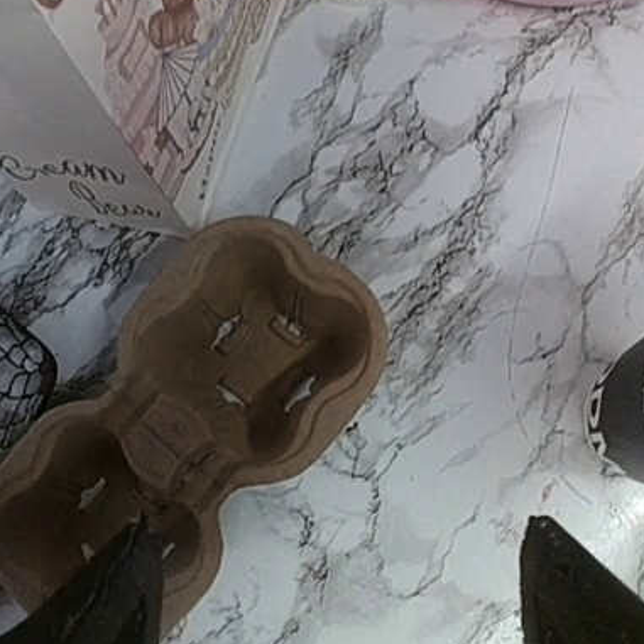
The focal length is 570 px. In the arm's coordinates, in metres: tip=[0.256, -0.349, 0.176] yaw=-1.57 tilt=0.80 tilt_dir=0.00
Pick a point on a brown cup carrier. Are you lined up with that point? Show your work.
Brown cup carrier: pixel (251, 350)
Going straight down, the gripper lands at: (346, 501)
Gap right in the image ≈ -0.045 m
Gap up in the image ≈ 0.073 m
Image right, in the arm's axes = (cos(yaw), sin(yaw)) = (cos(-1.57), sin(-1.57)) = (0.001, -1.000)
Image up, in the arm's axes = (-sin(yaw), cos(yaw)) = (1.000, 0.001)
Move = gap right × image right + gap up × image up = -0.045 × (0.001, -1.000) + 0.073 × (1.000, 0.001) = (0.073, 0.045) m
Goal = tip + move = (0.256, -0.349) + (0.073, 0.045) = (0.329, -0.304) m
Distance to move = √(0.073² + 0.045²) = 0.086 m
Lined up (within 0.02 m)? 0.086 ≥ 0.02, so no
